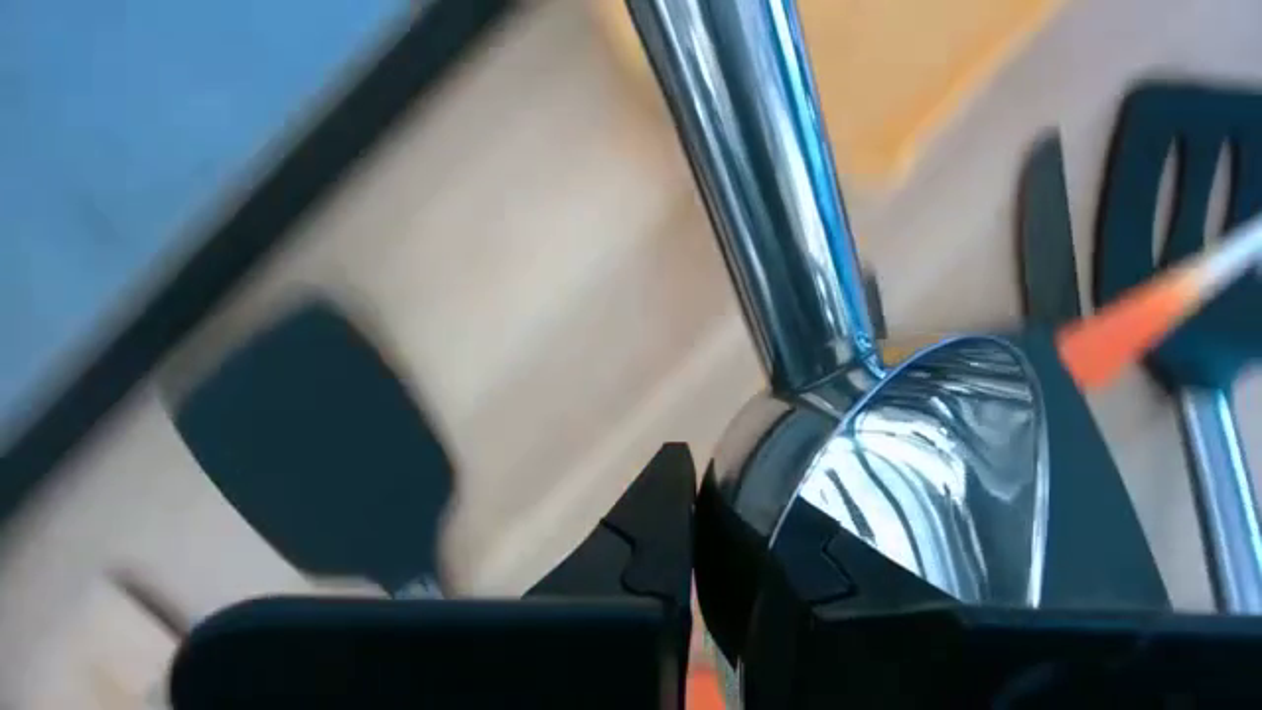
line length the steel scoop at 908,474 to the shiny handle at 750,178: 5.5 centimeters.
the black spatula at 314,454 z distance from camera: 24.1 centimeters.
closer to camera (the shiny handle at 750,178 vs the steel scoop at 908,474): The shiny handle.
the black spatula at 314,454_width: 8.3 centimeters.
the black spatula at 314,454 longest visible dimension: 11.9 centimeters.
